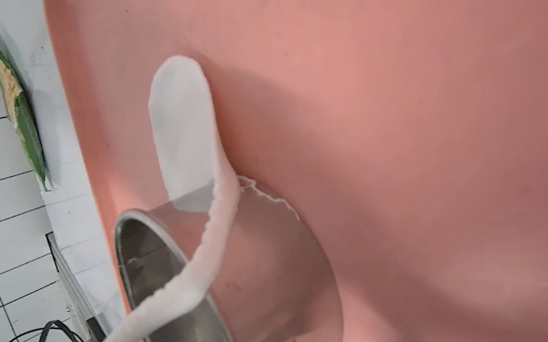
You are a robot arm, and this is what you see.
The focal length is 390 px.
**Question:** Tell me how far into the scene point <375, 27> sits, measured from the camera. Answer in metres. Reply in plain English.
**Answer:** The camera is 0.075 m from point <375, 27>.

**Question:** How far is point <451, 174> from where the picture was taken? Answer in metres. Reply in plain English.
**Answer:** Maybe 0.074 m.

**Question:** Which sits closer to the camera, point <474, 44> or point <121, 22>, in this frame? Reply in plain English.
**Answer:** Point <474, 44> is the nearer one.

